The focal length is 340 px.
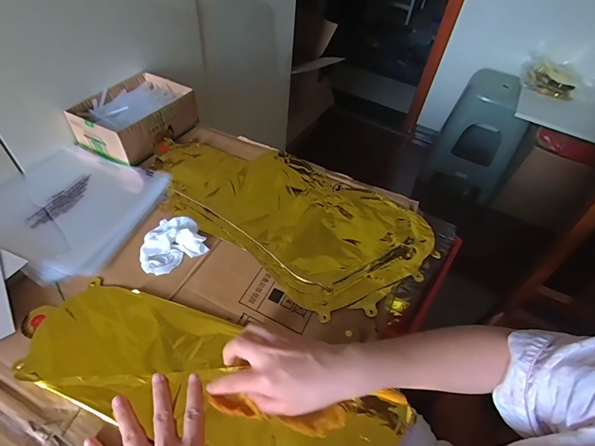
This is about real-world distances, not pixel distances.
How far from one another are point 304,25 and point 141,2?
1.093m

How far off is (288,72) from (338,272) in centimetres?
105.5

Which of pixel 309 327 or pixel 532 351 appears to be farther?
pixel 309 327

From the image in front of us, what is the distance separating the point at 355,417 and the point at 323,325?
0.348 ft

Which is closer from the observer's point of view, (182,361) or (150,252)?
(182,361)

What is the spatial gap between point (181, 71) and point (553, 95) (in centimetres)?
203.3

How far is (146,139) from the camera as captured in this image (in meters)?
0.596

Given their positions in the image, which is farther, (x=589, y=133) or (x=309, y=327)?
(x=589, y=133)

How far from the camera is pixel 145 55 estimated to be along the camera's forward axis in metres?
0.700

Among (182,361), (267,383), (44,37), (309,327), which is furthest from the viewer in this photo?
(44,37)

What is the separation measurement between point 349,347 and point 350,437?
0.308 ft

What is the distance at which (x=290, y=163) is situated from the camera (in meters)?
0.638

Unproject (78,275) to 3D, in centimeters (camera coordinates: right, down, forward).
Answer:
(-28.1, 6.7, 43.9)

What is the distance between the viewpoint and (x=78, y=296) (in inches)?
16.71

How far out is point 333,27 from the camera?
154.9cm

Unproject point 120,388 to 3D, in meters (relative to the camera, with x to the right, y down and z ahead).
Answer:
(-0.186, 0.174, 0.360)

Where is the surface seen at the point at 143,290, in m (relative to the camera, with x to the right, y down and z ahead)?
(-0.195, 0.085, 0.434)

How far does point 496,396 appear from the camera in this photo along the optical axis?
1.177 ft

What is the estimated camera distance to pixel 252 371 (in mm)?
330

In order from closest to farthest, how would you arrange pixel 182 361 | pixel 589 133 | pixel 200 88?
pixel 182 361, pixel 200 88, pixel 589 133

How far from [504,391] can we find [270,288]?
284mm

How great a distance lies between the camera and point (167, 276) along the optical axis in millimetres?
453

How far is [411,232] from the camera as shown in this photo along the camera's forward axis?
0.558 meters
